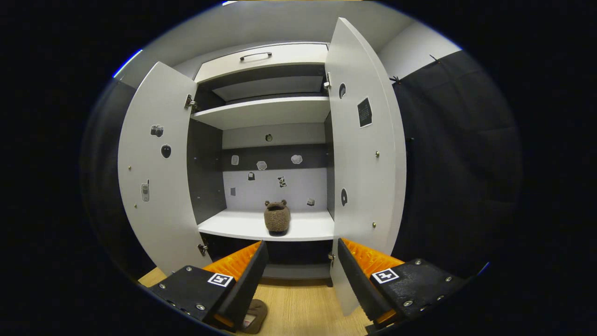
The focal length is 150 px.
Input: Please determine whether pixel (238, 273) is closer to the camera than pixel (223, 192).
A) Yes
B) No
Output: A
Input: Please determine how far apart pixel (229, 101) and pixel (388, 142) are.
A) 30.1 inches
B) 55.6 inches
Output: A
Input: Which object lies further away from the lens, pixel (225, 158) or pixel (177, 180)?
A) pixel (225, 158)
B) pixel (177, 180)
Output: A
